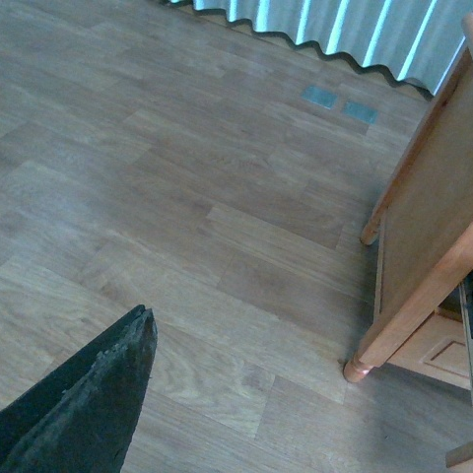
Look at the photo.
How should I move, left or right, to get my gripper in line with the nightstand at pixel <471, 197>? right
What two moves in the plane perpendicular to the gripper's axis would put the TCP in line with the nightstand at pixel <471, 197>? right 0.197 metres, then down 0.097 metres
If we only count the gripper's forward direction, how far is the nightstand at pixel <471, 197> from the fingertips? 0.298 metres
